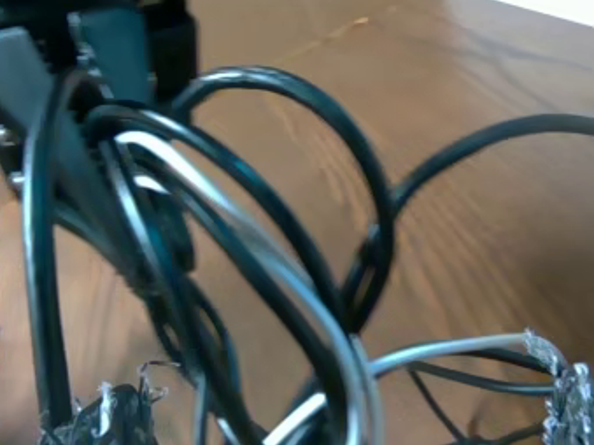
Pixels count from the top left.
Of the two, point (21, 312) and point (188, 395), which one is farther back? Point (21, 312).
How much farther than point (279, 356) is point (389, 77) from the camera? Roughly 29.7 centimetres.
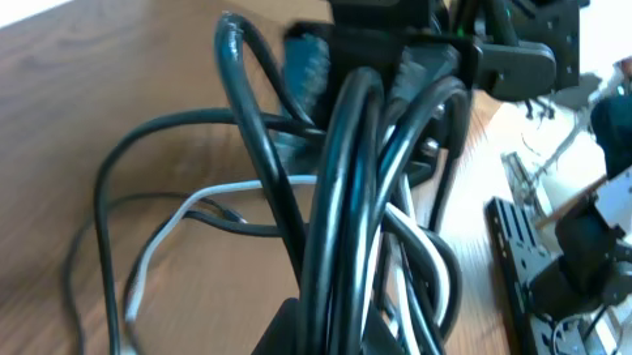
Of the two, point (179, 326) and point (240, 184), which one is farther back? Point (240, 184).
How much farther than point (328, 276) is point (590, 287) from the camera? Roughly 36.0 centimetres.
